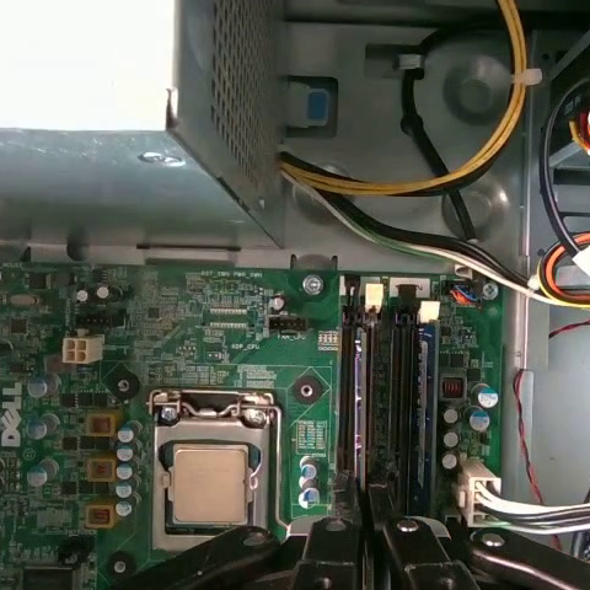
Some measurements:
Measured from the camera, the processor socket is 19.3 cm away.
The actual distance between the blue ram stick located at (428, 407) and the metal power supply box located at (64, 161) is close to 15.0 cm.
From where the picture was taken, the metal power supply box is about 7.4 cm away.
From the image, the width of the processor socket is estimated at 3.1 cm.
